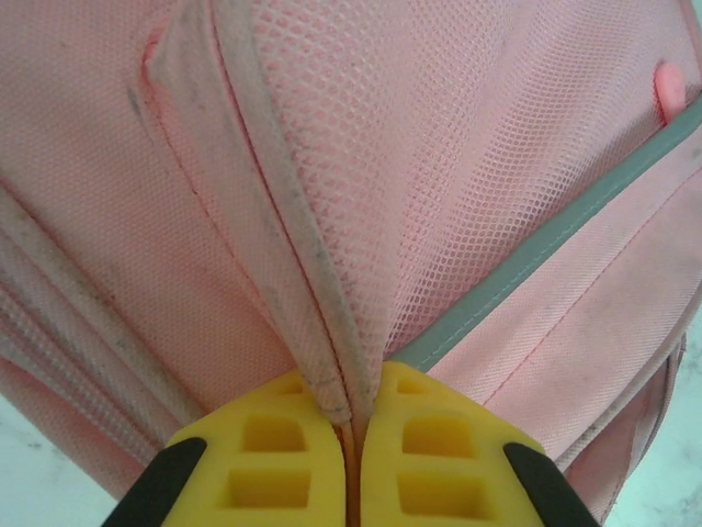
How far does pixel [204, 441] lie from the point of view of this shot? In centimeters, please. 6.4
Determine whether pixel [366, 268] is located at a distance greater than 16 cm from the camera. No.
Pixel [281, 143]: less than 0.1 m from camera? Yes.
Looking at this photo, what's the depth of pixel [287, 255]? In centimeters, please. 7.1
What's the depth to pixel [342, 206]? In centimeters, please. 7.3
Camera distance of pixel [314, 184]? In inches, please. 2.7
